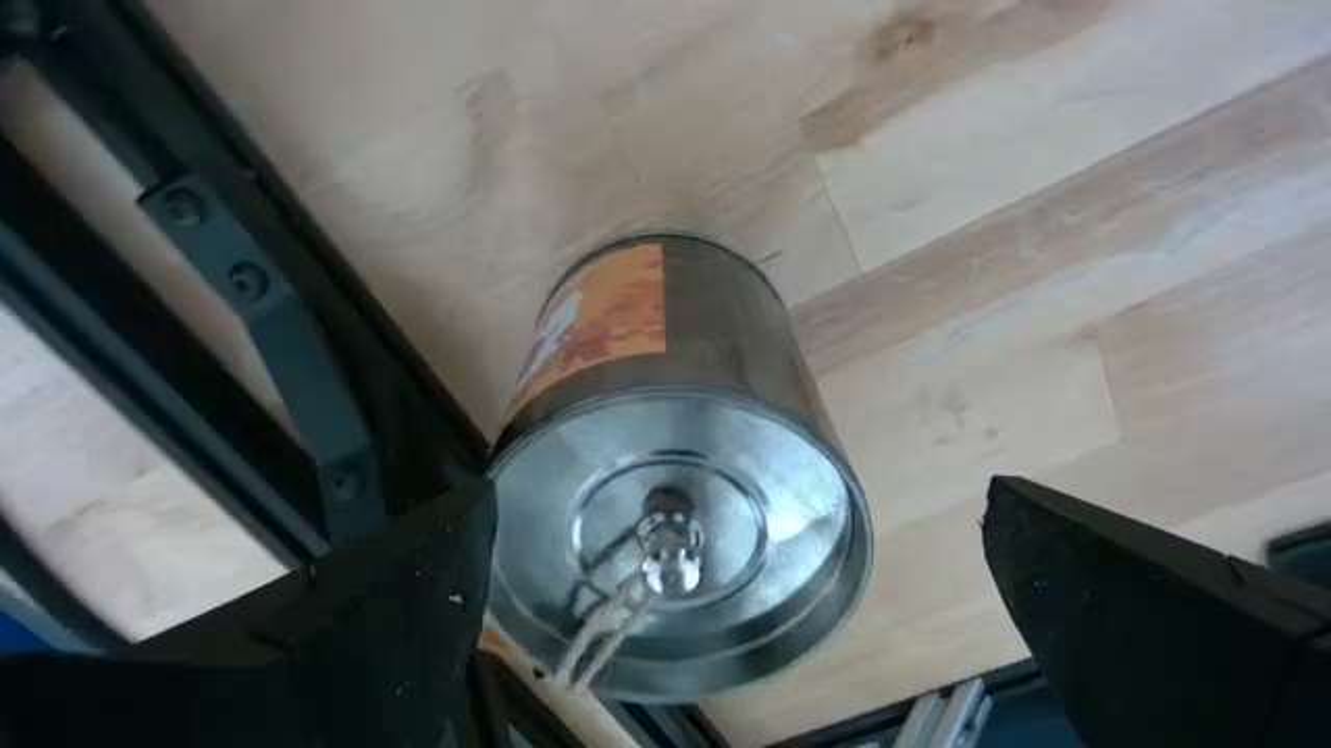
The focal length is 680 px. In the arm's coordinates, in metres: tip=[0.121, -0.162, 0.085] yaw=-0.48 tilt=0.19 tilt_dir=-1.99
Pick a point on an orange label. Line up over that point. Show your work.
Orange label: at (604, 318)
Spot straight below the gripper: (725, 438)
Offset right in the picture: about -0.025 m
Offset up in the picture: about 0.009 m
Picture right, in the arm's axes = (cos(yaw), sin(yaw)) = (cos(-0.48), sin(-0.48)) = (0.887, -0.462)
Picture up, in the arm's axes = (-sin(yaw), cos(yaw)) = (0.462, 0.887)
Move = offset right * picture right + offset up * picture up = -0.025 * (0.887, -0.462) + 0.009 * (0.462, 0.887) = (-0.018, 0.020) m
Target = tip + move = (0.121, -0.162) + (-0.018, 0.020) = (0.103, -0.142) m
Distance to move = sqrt((-0.018)^2 + 0.020^2) = 0.027 m
Lined up before the move (within 0.02 m)? 0.027 >= 0.02, so no
